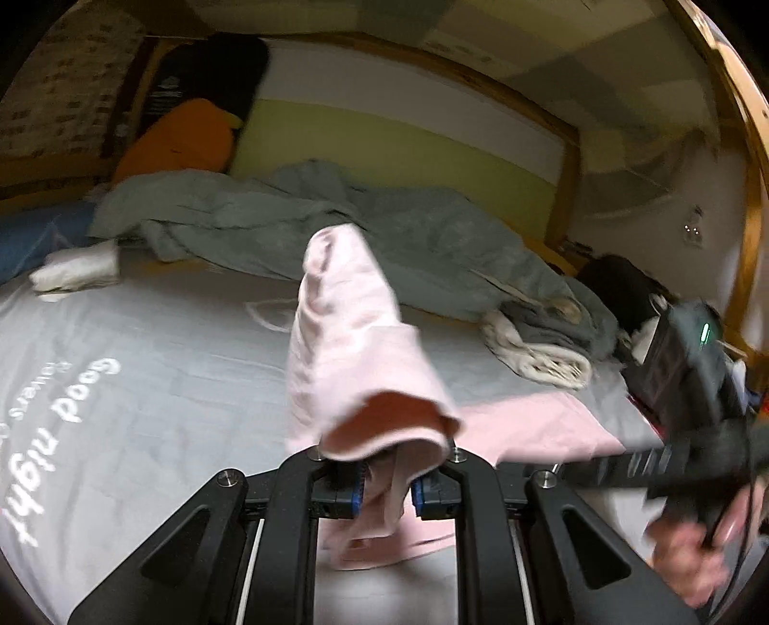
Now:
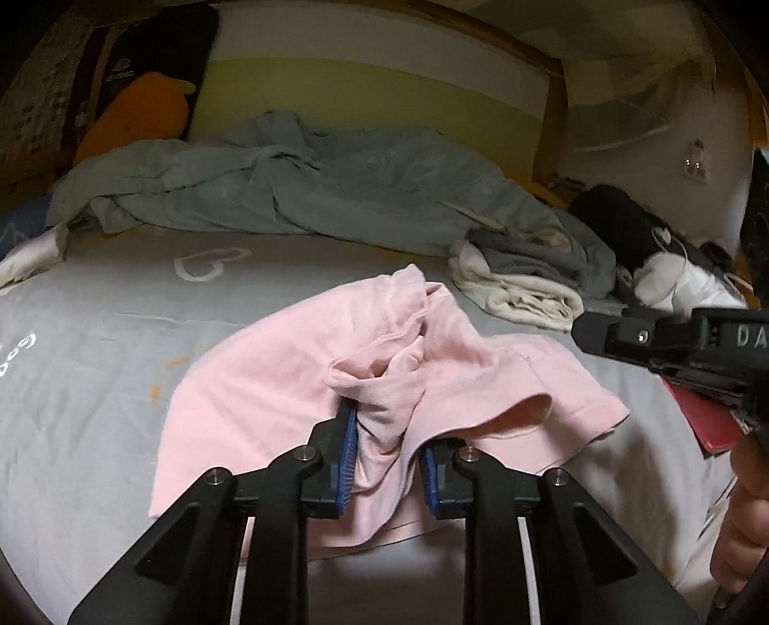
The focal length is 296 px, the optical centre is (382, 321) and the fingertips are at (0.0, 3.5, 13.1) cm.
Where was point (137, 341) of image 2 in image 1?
[249, 385]
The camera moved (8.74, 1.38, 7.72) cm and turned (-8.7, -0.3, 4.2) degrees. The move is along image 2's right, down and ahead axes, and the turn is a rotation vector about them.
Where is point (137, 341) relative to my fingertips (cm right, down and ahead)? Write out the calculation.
Match in image 1: (249, 385)
Lens distortion: too large to triangulate
Depth ~ 18.8 cm
Right of the camera ~ -21.0 cm
Down from the camera ~ 1.7 cm
Offset = (right, down, depth) - fingertips = (-21.0, 1.7, 18.8) - (0.0, 3.5, 13.1) = (-21.0, -1.8, 5.7) cm
Is that point where the fingertips would close? no
